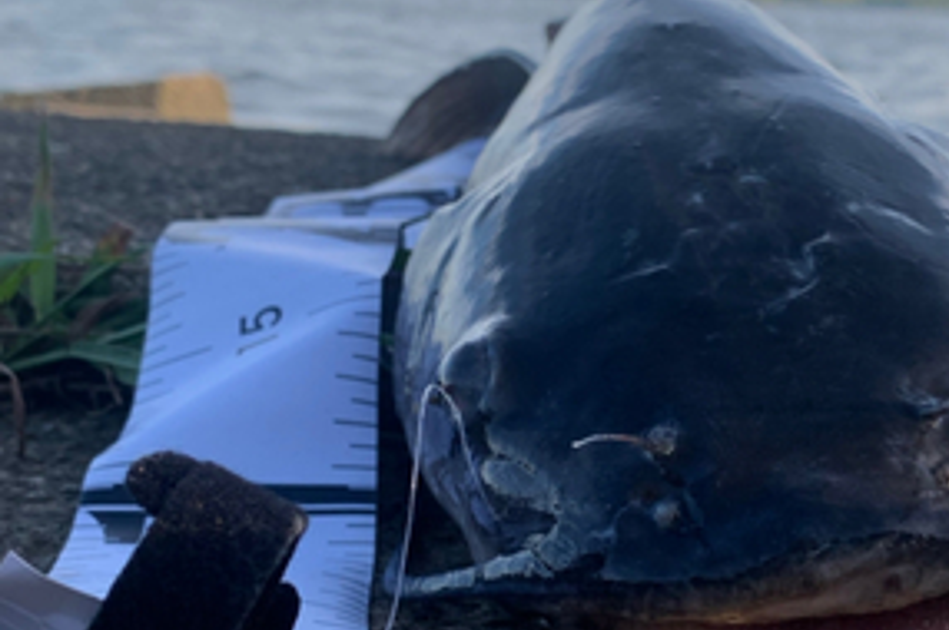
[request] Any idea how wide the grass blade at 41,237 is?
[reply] 0.7 cm
